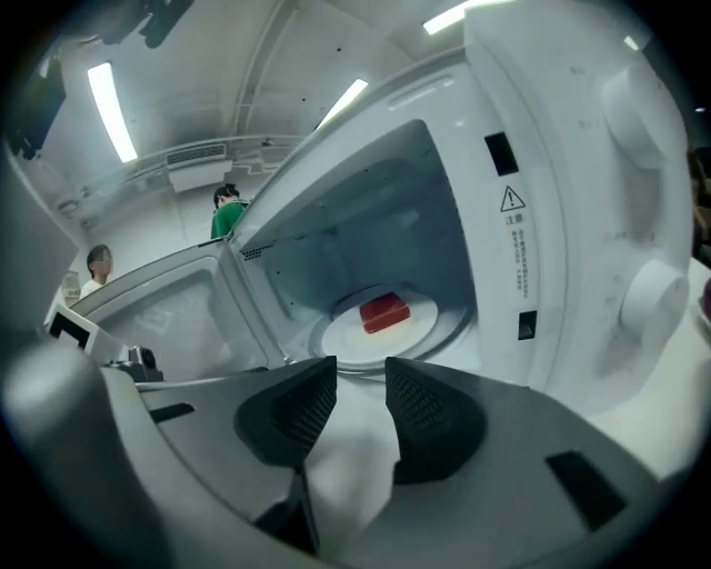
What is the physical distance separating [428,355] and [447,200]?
270mm

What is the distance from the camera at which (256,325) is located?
237 millimetres

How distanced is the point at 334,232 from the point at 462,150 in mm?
376

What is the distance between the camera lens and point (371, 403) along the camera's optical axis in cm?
16.1

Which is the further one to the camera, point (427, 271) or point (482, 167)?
point (427, 271)

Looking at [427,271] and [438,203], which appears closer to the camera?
[438,203]

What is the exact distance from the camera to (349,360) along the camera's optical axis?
163 millimetres

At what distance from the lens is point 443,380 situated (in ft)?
0.211

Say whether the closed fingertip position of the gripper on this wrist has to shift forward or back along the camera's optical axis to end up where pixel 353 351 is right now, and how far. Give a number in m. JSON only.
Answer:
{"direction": "forward", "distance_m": 0.069}

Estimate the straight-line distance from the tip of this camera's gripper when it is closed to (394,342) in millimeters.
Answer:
75

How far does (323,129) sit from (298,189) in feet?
0.169

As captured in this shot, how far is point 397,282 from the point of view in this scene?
0.379 meters

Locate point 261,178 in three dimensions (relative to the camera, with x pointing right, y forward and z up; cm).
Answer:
(-185.0, 268.8, 189.5)

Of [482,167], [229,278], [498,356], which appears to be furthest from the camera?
[229,278]

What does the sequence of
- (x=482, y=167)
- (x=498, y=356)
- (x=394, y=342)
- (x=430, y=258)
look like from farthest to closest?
1. (x=430, y=258)
2. (x=394, y=342)
3. (x=498, y=356)
4. (x=482, y=167)

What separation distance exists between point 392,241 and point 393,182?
135 mm

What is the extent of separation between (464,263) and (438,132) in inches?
11.24

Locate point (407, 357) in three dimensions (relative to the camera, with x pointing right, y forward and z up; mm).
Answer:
(46, 142, -75)

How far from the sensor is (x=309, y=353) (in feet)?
0.712

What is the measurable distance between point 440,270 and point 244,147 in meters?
3.406

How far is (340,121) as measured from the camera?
8.7 centimetres

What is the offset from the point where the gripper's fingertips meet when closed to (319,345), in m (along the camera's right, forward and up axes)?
(-0.045, 0.107, -0.040)

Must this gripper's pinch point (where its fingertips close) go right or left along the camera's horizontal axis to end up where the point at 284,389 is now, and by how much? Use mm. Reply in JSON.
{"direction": "left", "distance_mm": 24}

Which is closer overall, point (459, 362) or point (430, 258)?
point (459, 362)

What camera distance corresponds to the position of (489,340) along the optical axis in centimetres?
9.4

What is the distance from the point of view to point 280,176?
12.9cm

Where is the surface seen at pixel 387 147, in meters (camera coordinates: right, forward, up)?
(0.020, 0.094, 0.086)
